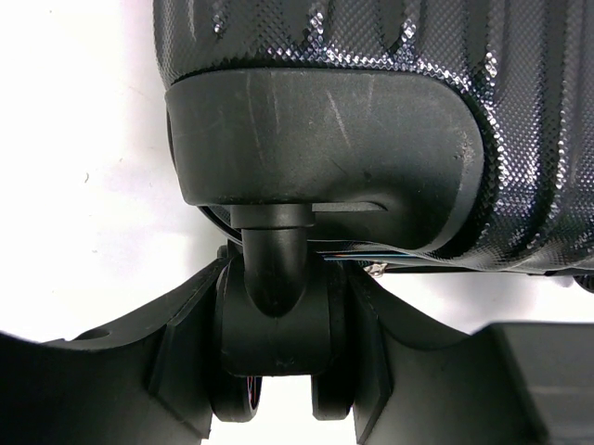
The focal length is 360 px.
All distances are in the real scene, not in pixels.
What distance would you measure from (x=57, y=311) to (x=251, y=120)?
269mm

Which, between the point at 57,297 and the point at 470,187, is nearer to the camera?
the point at 470,187

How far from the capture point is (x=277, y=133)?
0.08 meters

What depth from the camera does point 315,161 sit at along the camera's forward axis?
0.08m

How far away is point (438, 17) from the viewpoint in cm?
8.0

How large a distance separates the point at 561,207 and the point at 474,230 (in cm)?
2.3

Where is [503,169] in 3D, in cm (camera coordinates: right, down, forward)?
(5.2, -1.3, 8.8)

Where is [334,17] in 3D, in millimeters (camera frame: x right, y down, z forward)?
(9, -43, 76)

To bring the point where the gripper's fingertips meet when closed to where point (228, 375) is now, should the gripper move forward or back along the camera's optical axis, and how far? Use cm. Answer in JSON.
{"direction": "back", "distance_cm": 4.6}

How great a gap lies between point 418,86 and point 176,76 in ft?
0.18

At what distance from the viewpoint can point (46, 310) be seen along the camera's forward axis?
0.27 meters

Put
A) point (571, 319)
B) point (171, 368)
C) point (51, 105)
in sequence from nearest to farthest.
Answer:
point (171, 368), point (51, 105), point (571, 319)

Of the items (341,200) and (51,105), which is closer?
(341,200)

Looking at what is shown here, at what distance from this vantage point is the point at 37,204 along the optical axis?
264 millimetres

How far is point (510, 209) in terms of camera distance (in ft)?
0.30

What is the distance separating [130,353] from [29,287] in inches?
10.44

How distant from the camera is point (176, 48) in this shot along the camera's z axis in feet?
0.26

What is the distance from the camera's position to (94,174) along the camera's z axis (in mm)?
270

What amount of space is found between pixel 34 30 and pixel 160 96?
0.306ft

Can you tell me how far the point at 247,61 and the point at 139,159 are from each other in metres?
0.23

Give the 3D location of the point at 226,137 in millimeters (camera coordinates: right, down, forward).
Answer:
(-15, -19, 81)

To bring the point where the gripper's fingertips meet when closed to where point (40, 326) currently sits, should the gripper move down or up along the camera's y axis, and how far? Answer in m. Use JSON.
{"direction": "down", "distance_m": 0.061}

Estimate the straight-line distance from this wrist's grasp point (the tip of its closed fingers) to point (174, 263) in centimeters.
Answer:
16.1

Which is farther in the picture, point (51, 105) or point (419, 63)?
point (51, 105)

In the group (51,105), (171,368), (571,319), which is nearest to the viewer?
(171,368)

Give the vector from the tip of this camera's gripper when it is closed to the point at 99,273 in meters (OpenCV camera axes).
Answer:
(-0.142, 0.022, 0.124)

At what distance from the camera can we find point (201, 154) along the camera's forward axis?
0.08 metres
